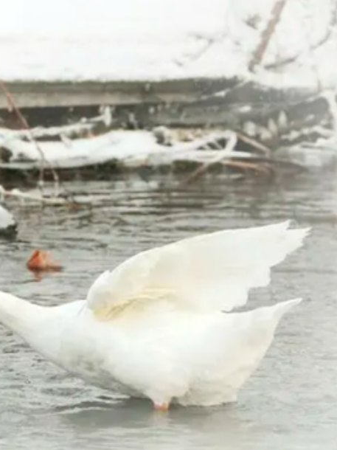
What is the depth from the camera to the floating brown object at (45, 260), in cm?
1113.3
